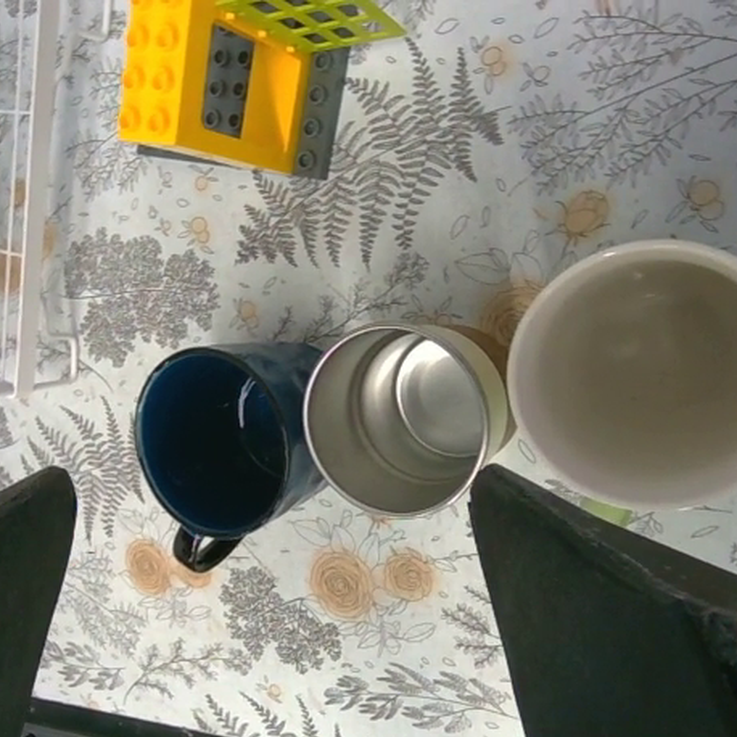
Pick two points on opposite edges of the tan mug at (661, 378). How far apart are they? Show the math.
True span ≈ 8.0 cm
Edges: (661, 240), (661, 509)
Span in pixels = 509 − 240 = 269 px
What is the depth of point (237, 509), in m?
0.349
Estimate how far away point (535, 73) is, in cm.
30.4
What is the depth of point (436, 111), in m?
0.329
